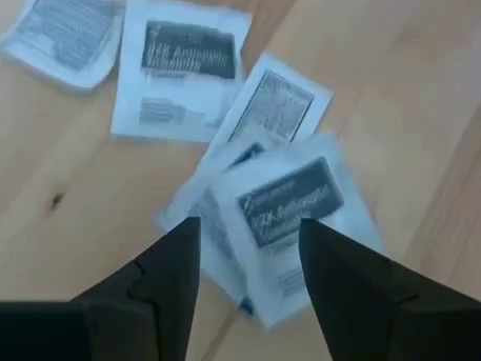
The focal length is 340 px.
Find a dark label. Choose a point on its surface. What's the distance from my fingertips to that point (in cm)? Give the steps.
Where the fingertips would meet: pixel (253, 231), depth ≈ 10.9 cm
Dark label: pixel (188, 48), depth ≈ 13.1 cm
Forward = object depth − fingertip depth = 13.1 − 10.9 = 2.2 cm
Right of the fingertips ≈ -2.3 cm
Down from the fingertips ≈ -6.6 cm
Straight-line distance = √(forward² + right² + down²) = √(2.2² + (-2.3)² + (-6.6)²) = 7.3 cm
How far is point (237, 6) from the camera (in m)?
0.137
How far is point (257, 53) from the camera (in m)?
0.134
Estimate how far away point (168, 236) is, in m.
0.091
